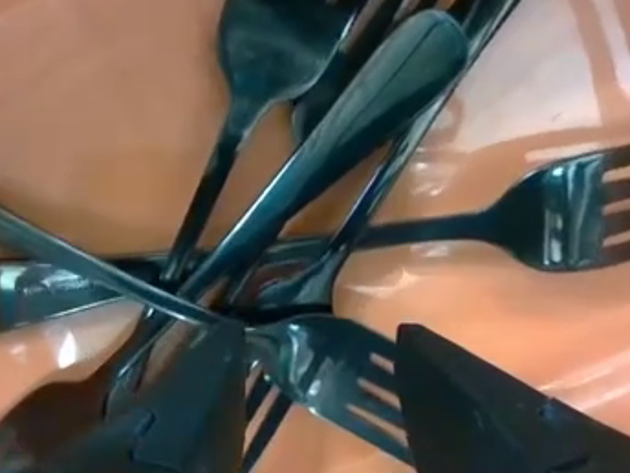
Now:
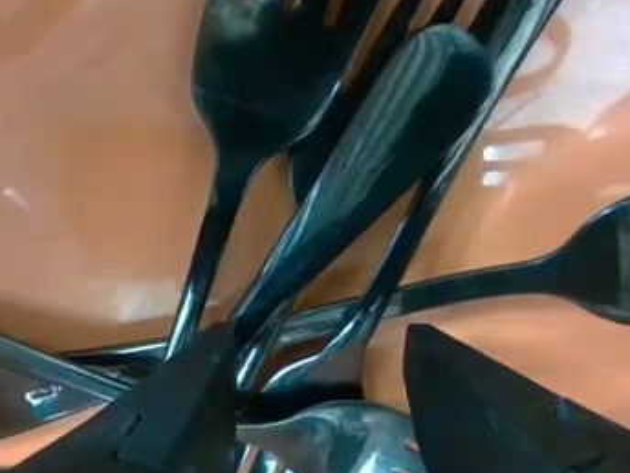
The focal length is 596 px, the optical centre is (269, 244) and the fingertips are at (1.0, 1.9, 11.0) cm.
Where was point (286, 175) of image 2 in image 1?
[288, 121]
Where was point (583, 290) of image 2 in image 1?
[509, 240]
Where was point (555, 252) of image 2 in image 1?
[490, 206]
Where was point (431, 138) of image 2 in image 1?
[408, 103]
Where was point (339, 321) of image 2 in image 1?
[316, 252]
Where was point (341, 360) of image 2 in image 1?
[316, 285]
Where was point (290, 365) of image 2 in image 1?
[274, 285]
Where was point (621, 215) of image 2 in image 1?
[543, 179]
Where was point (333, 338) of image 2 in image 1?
[310, 265]
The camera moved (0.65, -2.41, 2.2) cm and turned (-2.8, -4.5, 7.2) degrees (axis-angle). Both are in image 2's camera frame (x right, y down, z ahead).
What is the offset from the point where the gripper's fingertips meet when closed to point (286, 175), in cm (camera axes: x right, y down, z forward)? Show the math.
Match in image 1: (288, 121)
Lens distortion: small
Corrected for the turn = (288, 121) rotated by (2.8, 4.5, -7.2) degrees = (318, 85)
Shift in y = 85 - 175 = -90 px
Pixels from centre = 85 - 244 = -159 px
Depth = (focal length × move down - pixels from centre × move ahead) / shift = (596 × (-2.41) - (-159) × 2.2) / (-90) = (-1436.36 - (-349.8)) / (-90) = -1086.56 / (-90) = 12.1 cm
Right of the camera = (x - centre x) × depth / focal length = (286 - 269) × 12.1 / 596 = 0.3 cm
Down from the camera = (y - centre y) × depth / focal length = (175 - 244) × 12.1 / 596 = -1.4 cm
From the fingertips = (right, down, depth) - fingertips = (0.3, -1.4, 12.1) - (1.0, 1.9, 11.0) = (-0.7, -3.3, 1.1) cm
Is that point where the fingertips would close? no
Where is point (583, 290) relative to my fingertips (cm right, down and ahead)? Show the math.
Match in image 1: (509, 240)
Lens distortion: small
Corrected for the turn = (509, 240) rotated by (2.8, 4.5, -7.2) degrees = (562, 176)
Shift in y = 176 - 290 = -114 px
Pixels from centre = 176 - 244 = -68 px
Depth = (focal length × move down - pixels from centre × move ahead) / shift = (596 × (-2.41) - (-68) × 2.2) / (-114) = (-1436.36 - (-149.6)) / (-114) = -1286.76 / (-114) = 11.3 cm
Right of the camera = (x - centre x) × depth / focal length = (583 - 269) × 11.3 / 596 = 6.0 cm
Down from the camera = (y - centre y) × depth / focal length = (290 - 244) × 11.3 / 596 = 0.9 cm
From the fingertips = (right, down, depth) - fingertips = (6.0, 0.9, 11.3) - (1.0, 1.9, 11.0) = (5.0, -1.0, 0.3) cm
Is that point where the fingertips would close? no
